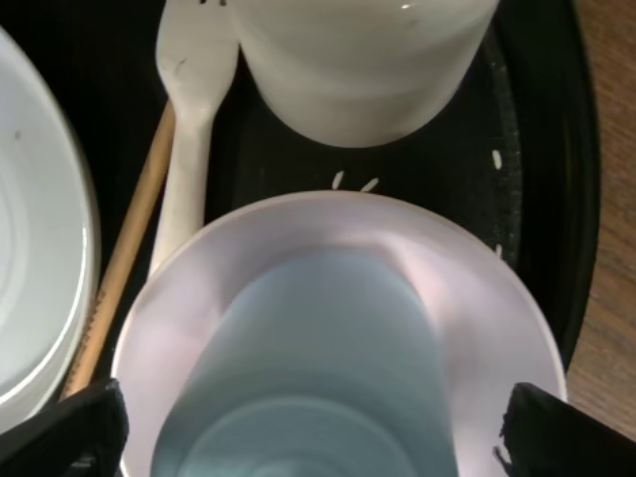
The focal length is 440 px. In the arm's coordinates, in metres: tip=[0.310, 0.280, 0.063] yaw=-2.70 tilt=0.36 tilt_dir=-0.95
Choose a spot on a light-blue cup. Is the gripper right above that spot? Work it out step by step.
Light-blue cup: at (311, 411)
Where the gripper would land: (313, 403)
Gap right in the image ≈ 0.001 m
Gap up in the image ≈ 0.006 m
Image right, in the arm's axes = (cos(yaw), sin(yaw)) = (cos(-2.70), sin(-2.70)) = (-0.904, -0.427)
Image up, in the arm's axes = (-sin(yaw), cos(yaw)) = (0.427, -0.904)
Move = gap right × image right + gap up × image up = 0.001 × (-0.904, -0.427) + 0.006 × (0.427, -0.904) = (0.002, -0.006) m
Target = tip + move = (0.310, 0.280) + (0.002, -0.006) = (0.312, 0.274) m
Length of the move = √(0.002² + (-0.006)²) = 0.006 m
Lined up (within 0.02 m)? 0.006 < 0.02, so yes
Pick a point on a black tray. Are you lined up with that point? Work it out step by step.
Black tray: at (525, 205)
Where the gripper would land: (313, 403)
Gap right in the image ≈ 0.067 m
Gap up in the image ≈ 0.044 m
Image right, in the arm's axes = (cos(yaw), sin(yaw)) = (cos(-2.70), sin(-2.70)) = (-0.904, -0.427)
Image up, in the arm's axes = (-sin(yaw), cos(yaw)) = (0.427, -0.904)
Move = gap right × image right + gap up × image up = 0.067 × (-0.904, -0.427) + 0.044 × (0.427, -0.904) = (-0.042, -0.068) m
Target = tip + move = (0.310, 0.280) + (-0.042, -0.068) = (0.268, 0.212) m
Length of the move = √((-0.042)² + (-0.068)²) = 0.080 m
Lined up (within 0.02 m)? 0.080 ≥ 0.02, so no
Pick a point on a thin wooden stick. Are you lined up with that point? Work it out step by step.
Thin wooden stick: at (153, 171)
Where the gripper would land: (313, 403)
Gap right in the image ≈ -0.062 m
Gap up in the image ≈ 0.055 m
Image right, in the arm's axes = (cos(yaw), sin(yaw)) = (cos(-2.70), sin(-2.70)) = (-0.904, -0.427)
Image up, in the arm's axes = (-sin(yaw), cos(yaw)) = (0.427, -0.904)
Move = gap right × image right + gap up × image up = -0.062 × (-0.904, -0.427) + 0.055 × (0.427, -0.904) = (0.080, -0.023) m
Target = tip + move = (0.310, 0.280) + (0.080, -0.023) = (0.390, 0.257) m
Length of the move = √(0.080² + (-0.023)²) = 0.083 m
Lined up (within 0.02 m)? 0.083 ≥ 0.02, so no
